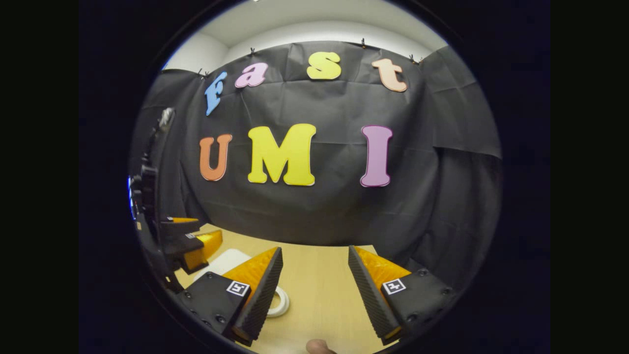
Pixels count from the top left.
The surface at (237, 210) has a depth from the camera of 0.915 metres.
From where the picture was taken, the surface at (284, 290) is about 0.518 metres away.
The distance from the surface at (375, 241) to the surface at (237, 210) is 0.860 metres.
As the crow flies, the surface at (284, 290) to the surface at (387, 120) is 0.995 metres.
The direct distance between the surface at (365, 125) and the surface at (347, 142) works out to 0.143 metres.
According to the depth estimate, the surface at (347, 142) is 0.733 metres from the camera.
